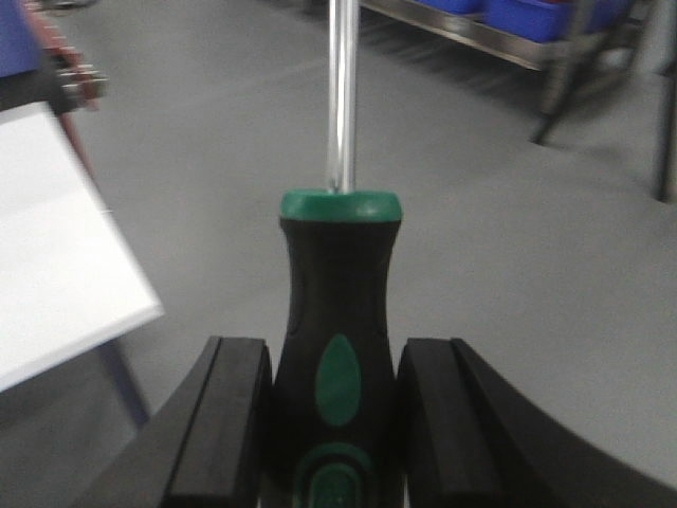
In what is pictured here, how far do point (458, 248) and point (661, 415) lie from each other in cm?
74.7

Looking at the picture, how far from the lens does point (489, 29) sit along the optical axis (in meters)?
2.369

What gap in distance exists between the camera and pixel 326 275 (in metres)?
0.099

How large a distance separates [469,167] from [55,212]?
172.4 cm

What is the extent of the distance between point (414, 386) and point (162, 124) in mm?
2655

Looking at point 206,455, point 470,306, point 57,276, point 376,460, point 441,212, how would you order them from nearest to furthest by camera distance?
1. point 206,455
2. point 376,460
3. point 57,276
4. point 470,306
5. point 441,212

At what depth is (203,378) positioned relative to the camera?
0.093 m

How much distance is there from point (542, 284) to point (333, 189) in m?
1.703

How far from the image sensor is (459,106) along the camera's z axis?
2.604m

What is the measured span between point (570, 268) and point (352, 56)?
178.6 centimetres

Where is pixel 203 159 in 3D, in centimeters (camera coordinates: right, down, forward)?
(-58.6, -34.3, 229.8)

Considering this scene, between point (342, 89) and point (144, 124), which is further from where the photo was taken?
point (144, 124)

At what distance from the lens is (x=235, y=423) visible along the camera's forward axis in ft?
0.268

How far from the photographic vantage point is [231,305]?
5.377ft

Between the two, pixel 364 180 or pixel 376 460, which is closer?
pixel 376 460

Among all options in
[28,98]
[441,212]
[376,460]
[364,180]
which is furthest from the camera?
[364,180]

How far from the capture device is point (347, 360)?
100 mm

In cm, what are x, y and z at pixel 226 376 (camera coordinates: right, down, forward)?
(-2.0, 2.5, 9.4)

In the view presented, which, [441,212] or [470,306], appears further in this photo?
[441,212]

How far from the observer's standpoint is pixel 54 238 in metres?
0.738

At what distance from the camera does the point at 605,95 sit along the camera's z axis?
103.62 inches

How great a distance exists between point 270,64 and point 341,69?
3165 mm

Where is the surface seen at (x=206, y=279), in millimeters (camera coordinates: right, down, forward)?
(-430, 140, 1726)
